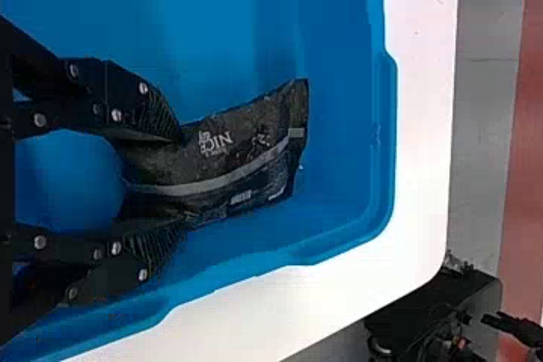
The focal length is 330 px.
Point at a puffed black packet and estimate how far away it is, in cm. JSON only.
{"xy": [211, 177], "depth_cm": 20.6}
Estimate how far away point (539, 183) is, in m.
2.35
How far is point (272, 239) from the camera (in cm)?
20.8
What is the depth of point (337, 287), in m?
0.34
